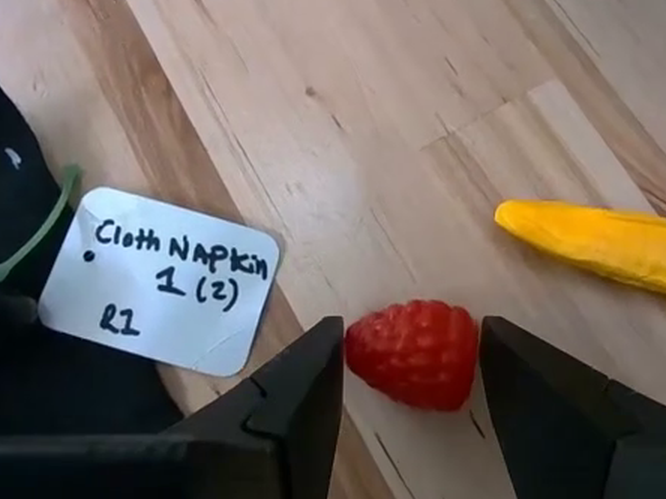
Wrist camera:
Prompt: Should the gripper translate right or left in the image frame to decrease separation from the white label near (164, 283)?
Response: Left.

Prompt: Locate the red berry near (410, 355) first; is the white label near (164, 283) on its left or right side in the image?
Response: Left.

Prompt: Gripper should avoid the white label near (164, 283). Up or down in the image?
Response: Down.

